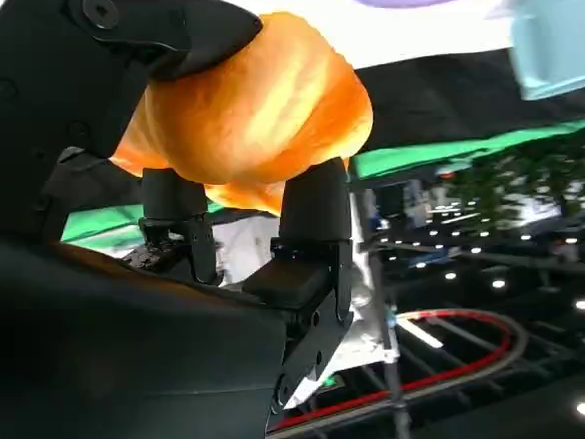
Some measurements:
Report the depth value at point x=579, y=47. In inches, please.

about 13.7 inches

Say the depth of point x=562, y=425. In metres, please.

about 3.041 metres

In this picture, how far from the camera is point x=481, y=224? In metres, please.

about 4.442 metres

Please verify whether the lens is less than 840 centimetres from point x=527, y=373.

yes

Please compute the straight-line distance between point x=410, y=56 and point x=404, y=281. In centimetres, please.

about 576.7 centimetres

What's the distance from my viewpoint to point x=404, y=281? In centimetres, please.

about 592.1 centimetres

